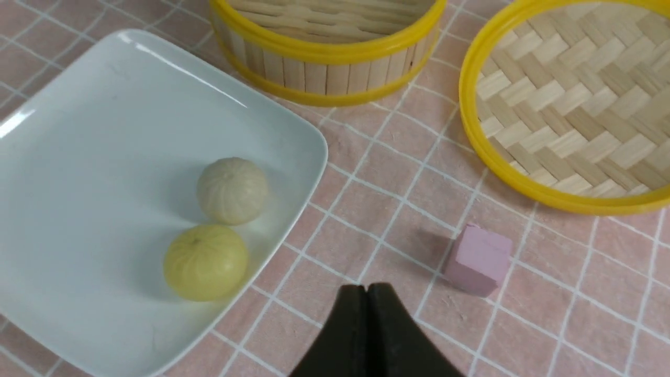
1. For my lab report, what is the width of the pink cube seen at 478,262? A rough figure will do.
0.04 m
